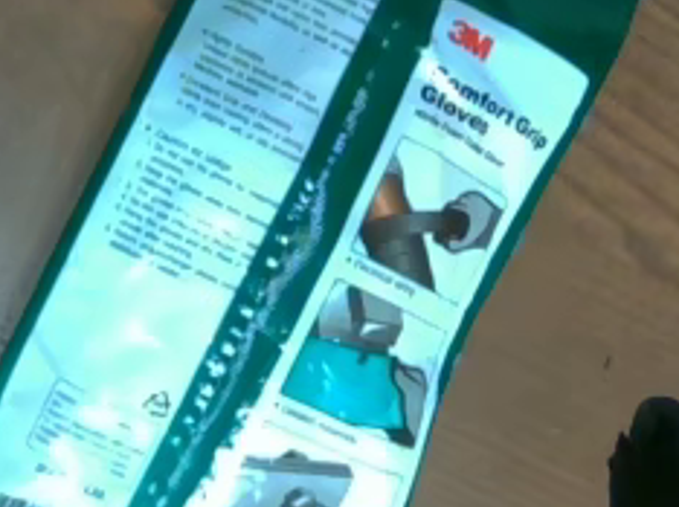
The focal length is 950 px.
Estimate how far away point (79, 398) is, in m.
0.278
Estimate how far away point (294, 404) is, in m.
0.282
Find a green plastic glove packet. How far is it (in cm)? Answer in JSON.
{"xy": [172, 502], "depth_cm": 28.1}
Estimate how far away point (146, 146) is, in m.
0.282
